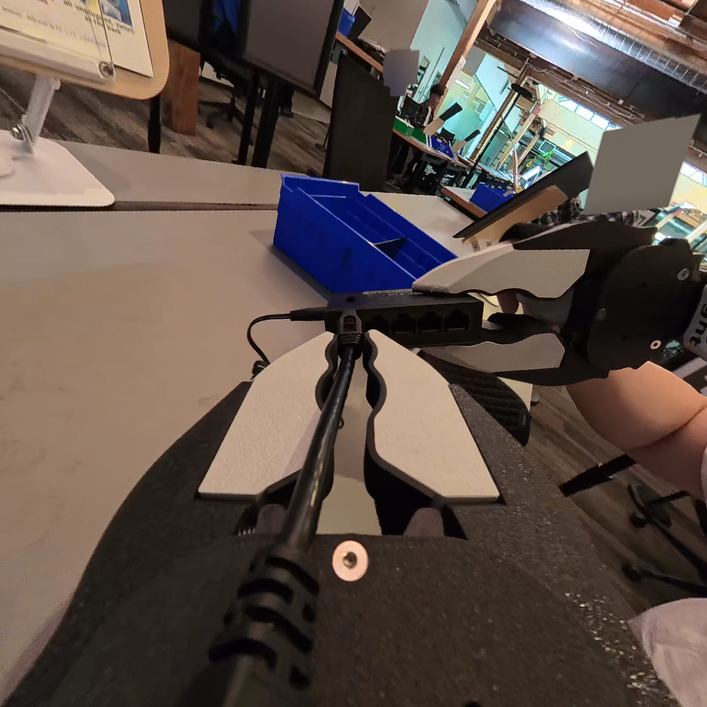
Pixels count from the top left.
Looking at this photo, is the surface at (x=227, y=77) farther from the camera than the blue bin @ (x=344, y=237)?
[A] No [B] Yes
[B]
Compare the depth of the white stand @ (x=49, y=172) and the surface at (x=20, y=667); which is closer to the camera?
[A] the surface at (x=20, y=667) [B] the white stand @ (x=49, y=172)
[A]
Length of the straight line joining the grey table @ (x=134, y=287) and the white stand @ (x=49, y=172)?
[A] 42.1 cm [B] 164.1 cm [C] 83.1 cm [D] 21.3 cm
[D]
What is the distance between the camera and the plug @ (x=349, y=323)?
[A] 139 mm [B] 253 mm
[A]
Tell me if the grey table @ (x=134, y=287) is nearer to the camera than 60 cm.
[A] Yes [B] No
[A]
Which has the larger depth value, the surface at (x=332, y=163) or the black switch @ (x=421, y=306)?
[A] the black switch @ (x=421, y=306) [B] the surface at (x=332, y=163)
[B]
